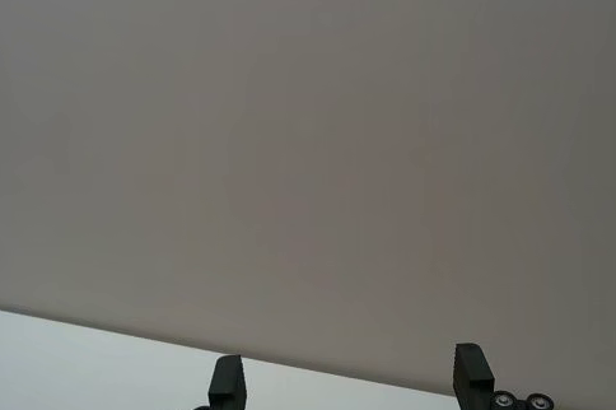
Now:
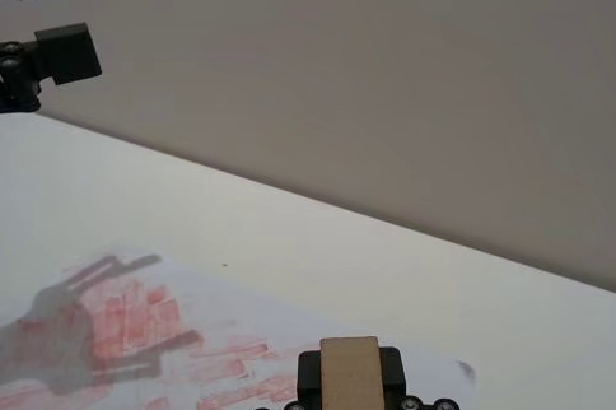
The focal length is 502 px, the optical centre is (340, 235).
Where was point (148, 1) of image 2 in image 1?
[14, 184]
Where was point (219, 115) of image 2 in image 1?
[87, 277]
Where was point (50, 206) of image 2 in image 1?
out of view
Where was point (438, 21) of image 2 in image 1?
[269, 197]
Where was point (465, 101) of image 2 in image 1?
[299, 254]
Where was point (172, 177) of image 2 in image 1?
[40, 340]
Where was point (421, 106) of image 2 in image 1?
[266, 260]
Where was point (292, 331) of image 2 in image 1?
out of view
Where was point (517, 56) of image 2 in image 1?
[332, 220]
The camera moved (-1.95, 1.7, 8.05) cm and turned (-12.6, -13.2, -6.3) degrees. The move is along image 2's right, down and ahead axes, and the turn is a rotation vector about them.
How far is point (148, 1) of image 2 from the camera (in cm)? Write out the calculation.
Match in image 1: (14, 184)
Lens distortion: small
With the camera's turn undone = (14, 184) rotated by (12.6, 13.2, 6.3) degrees = (160, 52)
Parallax in y = 52 - 1 = 51 px
Pixels from centre = 52 - 235 = -183 px
Depth = (focal length · move down - pixels from centre · move ahead) / parallax = (502 · 1.7 - (-183) · 8.05) / 51 = (853.4 - (-1473.15)) / 51 = 2326.55 / 51 = 45.6 cm
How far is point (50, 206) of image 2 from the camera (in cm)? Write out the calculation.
Match in image 1: out of view, so can't triangulate
Estimated depth ≈ 42.7 cm
